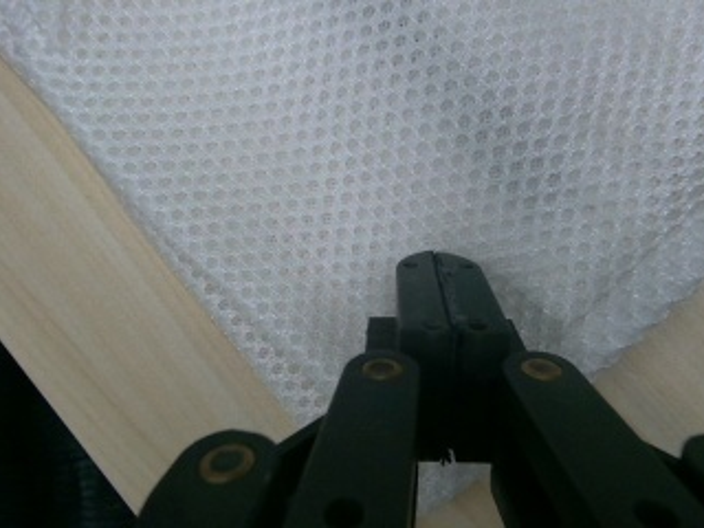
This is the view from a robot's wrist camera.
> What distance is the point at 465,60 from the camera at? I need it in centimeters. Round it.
The point at 465,60 sits about 11 cm away.
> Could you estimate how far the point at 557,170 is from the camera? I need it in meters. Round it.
It's 0.10 m away.
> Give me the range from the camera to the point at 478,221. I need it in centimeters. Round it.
Estimated at 11 cm.
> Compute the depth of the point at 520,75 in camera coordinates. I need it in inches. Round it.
Estimated at 4 in.
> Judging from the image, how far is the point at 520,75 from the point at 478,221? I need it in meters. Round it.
Around 0.03 m, point to point.
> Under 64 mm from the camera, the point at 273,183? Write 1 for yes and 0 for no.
0
